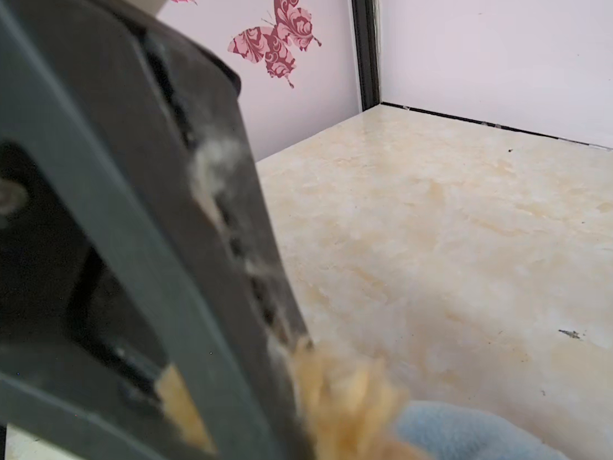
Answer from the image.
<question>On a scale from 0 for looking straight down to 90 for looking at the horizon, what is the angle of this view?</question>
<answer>around 58 degrees</answer>
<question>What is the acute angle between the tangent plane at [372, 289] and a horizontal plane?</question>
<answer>around 0 degrees</answer>
